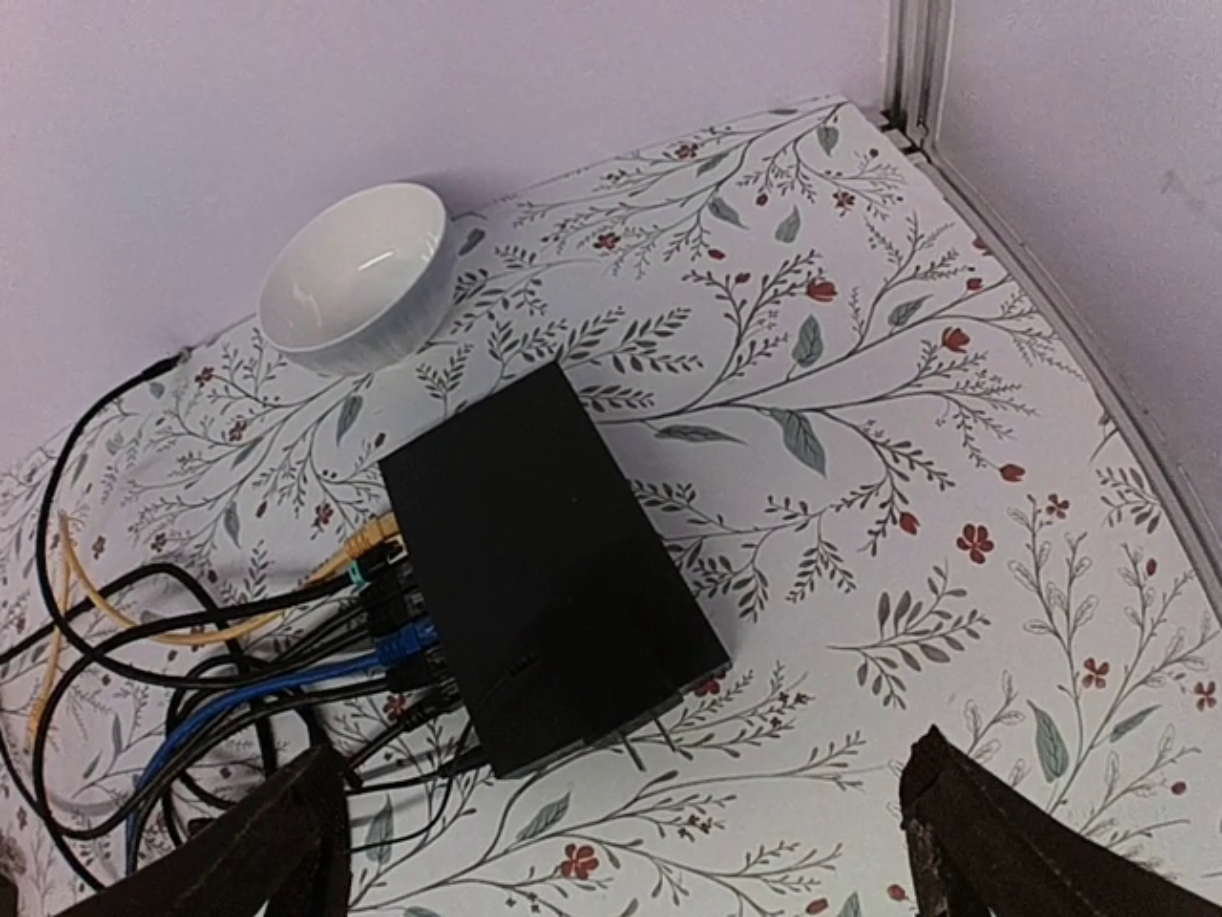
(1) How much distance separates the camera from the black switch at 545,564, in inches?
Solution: The black switch at 545,564 sits 10.1 in from the camera.
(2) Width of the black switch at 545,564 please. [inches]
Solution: Side to side, the width of the black switch at 545,564 is about 3.8 in.
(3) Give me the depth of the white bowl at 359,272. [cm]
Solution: The camera sees the white bowl at 359,272 at a depth of 35.8 cm.
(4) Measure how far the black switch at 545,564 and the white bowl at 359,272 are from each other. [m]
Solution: From the black switch at 545,564 to the white bowl at 359,272 it is 0.221 m.
